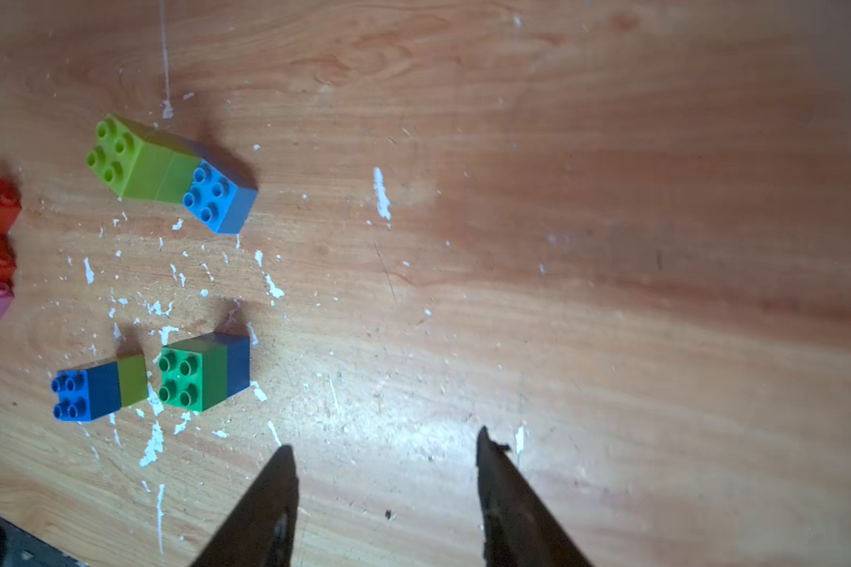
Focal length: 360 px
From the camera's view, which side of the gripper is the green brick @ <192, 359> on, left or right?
left
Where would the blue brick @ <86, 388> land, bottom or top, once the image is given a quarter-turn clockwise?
top
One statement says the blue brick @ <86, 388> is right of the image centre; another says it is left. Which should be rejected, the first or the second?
the first
